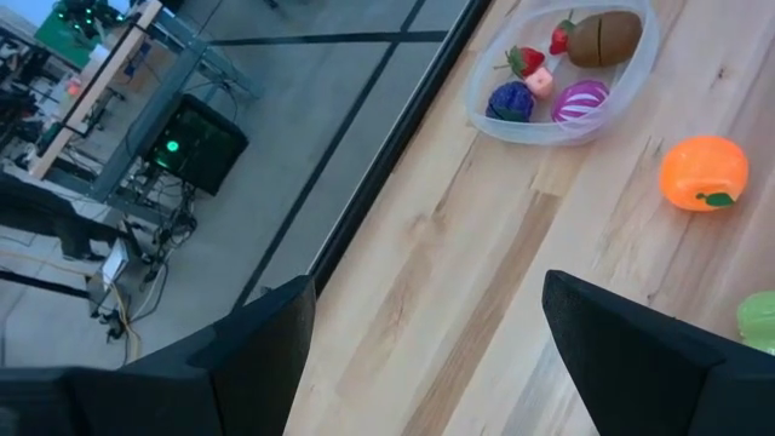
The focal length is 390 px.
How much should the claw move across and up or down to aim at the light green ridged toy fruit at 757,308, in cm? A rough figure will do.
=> Right by 22 cm, down by 8 cm
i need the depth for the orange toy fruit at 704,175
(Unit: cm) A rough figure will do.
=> 27 cm
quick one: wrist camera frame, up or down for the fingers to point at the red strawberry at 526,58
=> Up
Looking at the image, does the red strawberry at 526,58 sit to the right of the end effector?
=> Yes
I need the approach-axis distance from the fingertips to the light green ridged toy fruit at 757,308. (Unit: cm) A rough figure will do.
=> 11 cm
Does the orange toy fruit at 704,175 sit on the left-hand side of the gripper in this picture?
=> No
